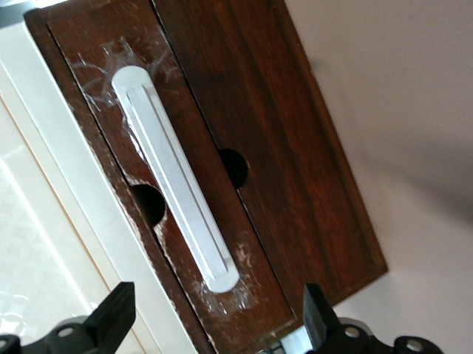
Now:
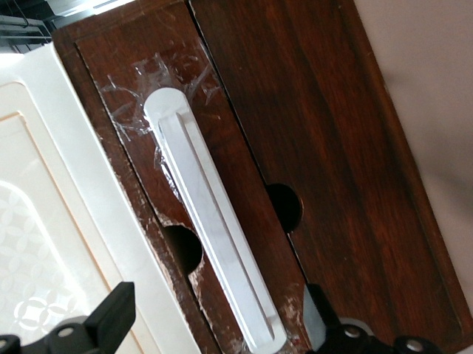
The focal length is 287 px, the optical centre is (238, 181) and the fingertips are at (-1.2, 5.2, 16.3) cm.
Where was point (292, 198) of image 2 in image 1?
[240, 160]
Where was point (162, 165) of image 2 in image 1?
[128, 132]
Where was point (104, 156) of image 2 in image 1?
[76, 124]
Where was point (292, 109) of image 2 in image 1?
[238, 87]
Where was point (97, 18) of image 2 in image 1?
[67, 3]
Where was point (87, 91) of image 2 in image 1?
[59, 66]
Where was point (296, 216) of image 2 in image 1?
[244, 175]
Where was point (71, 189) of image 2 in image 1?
[45, 152]
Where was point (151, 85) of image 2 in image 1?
[117, 63]
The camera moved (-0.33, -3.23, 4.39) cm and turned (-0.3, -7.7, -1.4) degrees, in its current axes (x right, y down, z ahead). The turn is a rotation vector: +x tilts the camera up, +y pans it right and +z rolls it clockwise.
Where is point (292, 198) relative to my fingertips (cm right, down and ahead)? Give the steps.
Match in image 1: (240, 160)
Lens distortion: small
With the camera's turn undone = (240, 160) rotated by (0.3, 7.7, 1.4) degrees = (279, 159)
Parallax in y = 159 − 198 = -39 px
Pixels from centre = 159 − 181 = -22 px
Depth = (focal length × move down − pixels from centre × move ahead) / parallax = (287 × (-3.23) − (-22) × 4.39) / (-39) = (-927.01 − (-96.58)) / (-39) = -830.43 / (-39) = 21.3 cm
Right of the camera = (x − centre x) × depth / focal length = (292 − 238) × 21.3 / 287 = 4.0 cm
Down from the camera = (y − centre y) × depth / focal length = (198 − 181) × 21.3 / 287 = 1.3 cm
Offset = (right, down, depth) − fingertips = (4.0, 1.3, 21.3) − (-1.2, 5.2, 16.3) = (5.2, -3.9, 5.0) cm
Between the fingers? no
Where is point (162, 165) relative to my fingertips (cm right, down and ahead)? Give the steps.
Match in image 1: (128, 132)
Lens distortion: small
With the camera's turn undone = (128, 132) rotated by (0.3, 7.7, 1.4) degrees = (171, 130)
Parallax in y = 130 − 165 = -35 px
Pixels from centre = 130 − 181 = -51 px
Depth = (focal length × move down − pixels from centre × move ahead) / parallax = (287 × (-3.23) − (-51) × 4.39) / (-35) = (-927.01 − (-223.89)) / (-35) = -703.12 / (-35) = 20.1 cm
Right of the camera = (x − centre x) × depth / focal length = (162 − 238) × 20.1 / 287 = -5.3 cm
Down from the camera = (y − centre y) × depth / focal length = (165 − 181) × 20.1 / 287 = -1.1 cm
Offset = (right, down, depth) − fingertips = (-5.3, -1.1, 20.1) − (-1.2, 5.2, 16.3) = (-4.1, -6.3, 3.8) cm
Between the fingers? no
